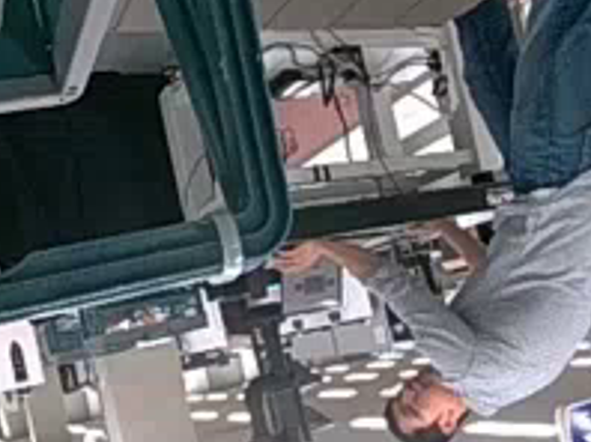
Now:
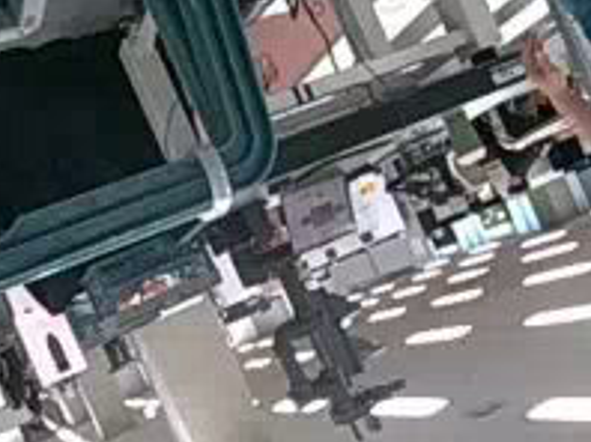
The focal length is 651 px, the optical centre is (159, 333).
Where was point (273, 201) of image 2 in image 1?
[272, 263]
